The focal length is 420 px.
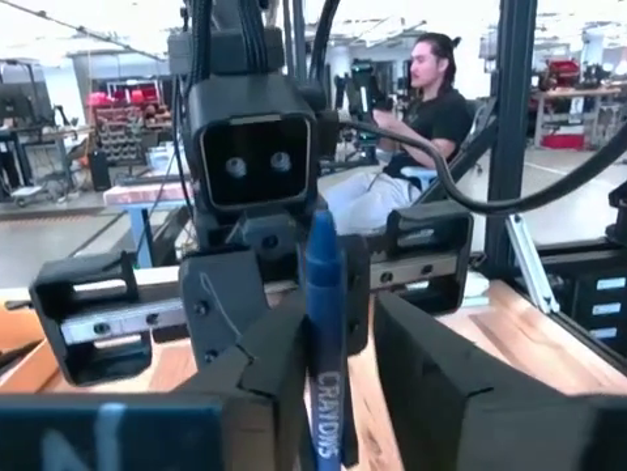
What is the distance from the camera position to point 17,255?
10.810ft

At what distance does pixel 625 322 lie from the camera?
26.40 inches

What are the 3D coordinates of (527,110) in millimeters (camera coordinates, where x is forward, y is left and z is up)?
(561, -282, 165)

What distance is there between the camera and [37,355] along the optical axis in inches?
16.99

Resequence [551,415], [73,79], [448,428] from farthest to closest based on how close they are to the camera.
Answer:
[73,79] > [448,428] > [551,415]

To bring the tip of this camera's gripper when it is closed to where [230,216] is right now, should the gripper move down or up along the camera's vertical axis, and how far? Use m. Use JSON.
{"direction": "up", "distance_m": 0.028}

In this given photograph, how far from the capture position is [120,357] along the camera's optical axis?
7.27 inches

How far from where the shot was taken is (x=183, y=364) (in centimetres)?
48.2

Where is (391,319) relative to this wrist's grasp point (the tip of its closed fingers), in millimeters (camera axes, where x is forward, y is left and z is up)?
(-22, -7, 3)

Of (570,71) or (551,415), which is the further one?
(570,71)

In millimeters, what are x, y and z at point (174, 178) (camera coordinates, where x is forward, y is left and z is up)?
(1608, 531, 216)

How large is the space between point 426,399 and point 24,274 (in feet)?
11.645

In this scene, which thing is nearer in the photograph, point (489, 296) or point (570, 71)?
point (489, 296)

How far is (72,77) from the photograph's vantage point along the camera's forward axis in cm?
462.3

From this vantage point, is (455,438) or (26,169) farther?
(26,169)

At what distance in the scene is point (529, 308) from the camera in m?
0.555

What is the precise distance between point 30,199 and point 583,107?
6.586 meters

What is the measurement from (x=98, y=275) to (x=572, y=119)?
19.758ft

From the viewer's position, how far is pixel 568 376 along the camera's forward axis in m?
0.424

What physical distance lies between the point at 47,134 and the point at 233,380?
565.8cm

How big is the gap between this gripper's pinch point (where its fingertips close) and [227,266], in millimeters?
70

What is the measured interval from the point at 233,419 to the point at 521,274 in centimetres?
66.4

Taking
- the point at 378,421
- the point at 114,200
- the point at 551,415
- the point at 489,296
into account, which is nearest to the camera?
the point at 551,415

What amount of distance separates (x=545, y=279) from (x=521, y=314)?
61 millimetres

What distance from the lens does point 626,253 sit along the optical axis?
0.651 meters

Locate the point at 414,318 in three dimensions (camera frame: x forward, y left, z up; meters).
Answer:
(0.086, -0.021, -0.017)

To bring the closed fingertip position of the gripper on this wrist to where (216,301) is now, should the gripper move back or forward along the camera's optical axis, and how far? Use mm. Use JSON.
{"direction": "forward", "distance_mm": 54}
